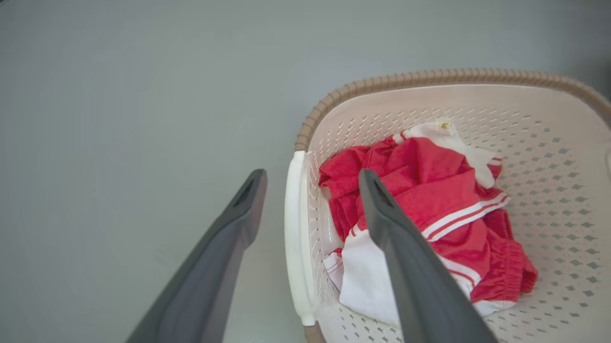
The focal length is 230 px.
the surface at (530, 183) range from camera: 22 centimeters
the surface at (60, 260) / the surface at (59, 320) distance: 7 centimeters
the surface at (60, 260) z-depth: 27 centimeters
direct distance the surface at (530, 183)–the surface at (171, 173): 40 centimeters
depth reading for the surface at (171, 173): 30 centimeters
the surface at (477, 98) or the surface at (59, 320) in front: The surface at (477, 98)
